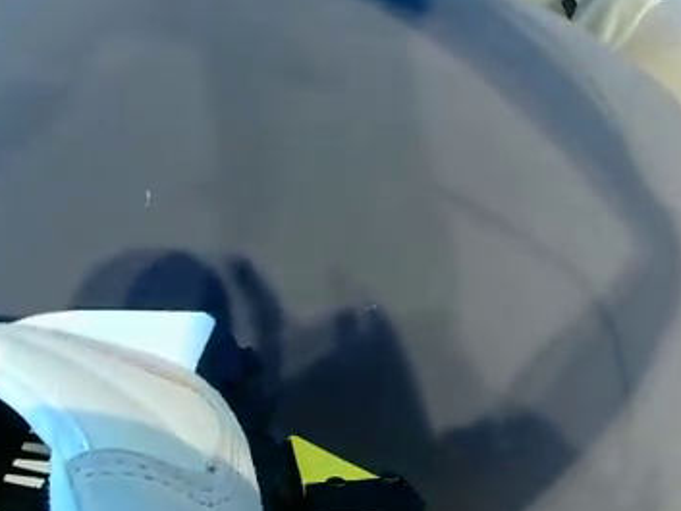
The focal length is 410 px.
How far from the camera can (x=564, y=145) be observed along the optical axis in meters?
0.280

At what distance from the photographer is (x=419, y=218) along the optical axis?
218 mm

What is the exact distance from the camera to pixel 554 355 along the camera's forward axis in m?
0.239

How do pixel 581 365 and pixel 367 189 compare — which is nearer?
pixel 367 189

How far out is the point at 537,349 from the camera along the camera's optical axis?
233mm

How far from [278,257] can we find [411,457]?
0.408ft

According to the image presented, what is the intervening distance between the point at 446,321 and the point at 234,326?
0.365ft

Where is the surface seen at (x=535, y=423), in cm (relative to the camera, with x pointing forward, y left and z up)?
(22.6, -13.1, -10.2)

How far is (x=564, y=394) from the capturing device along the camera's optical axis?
0.782 feet

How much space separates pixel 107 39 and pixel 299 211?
0.149 metres

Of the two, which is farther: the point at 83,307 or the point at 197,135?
the point at 197,135

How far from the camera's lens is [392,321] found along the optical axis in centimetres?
20.2

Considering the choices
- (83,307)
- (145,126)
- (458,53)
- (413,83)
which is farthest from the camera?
(458,53)

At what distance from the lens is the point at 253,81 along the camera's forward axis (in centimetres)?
20.1

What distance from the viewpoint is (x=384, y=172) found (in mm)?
216

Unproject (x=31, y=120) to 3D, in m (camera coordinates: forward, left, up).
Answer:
(0.158, 0.154, 0.075)

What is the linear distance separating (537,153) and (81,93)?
0.290m

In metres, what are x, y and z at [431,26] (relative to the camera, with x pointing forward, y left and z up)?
(0.256, -0.073, 0.163)

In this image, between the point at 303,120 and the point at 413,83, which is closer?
the point at 303,120

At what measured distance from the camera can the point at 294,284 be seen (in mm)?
188

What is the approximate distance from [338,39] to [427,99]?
64 mm

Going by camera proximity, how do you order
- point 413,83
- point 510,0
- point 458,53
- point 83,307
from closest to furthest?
point 83,307 < point 413,83 < point 458,53 < point 510,0

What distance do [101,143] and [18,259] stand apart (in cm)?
7.0
